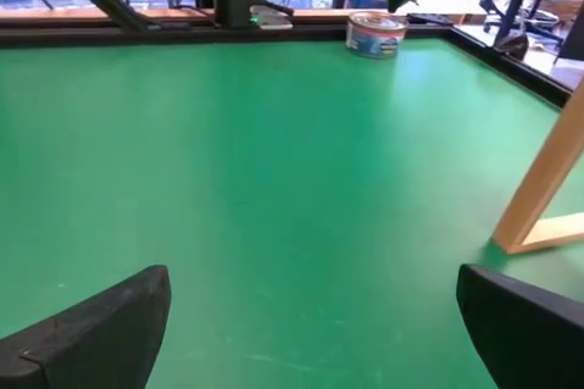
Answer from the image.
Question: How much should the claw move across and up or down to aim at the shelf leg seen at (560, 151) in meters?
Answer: right 0.163, up 0.007

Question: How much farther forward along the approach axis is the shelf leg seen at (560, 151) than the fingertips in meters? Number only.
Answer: 0.143

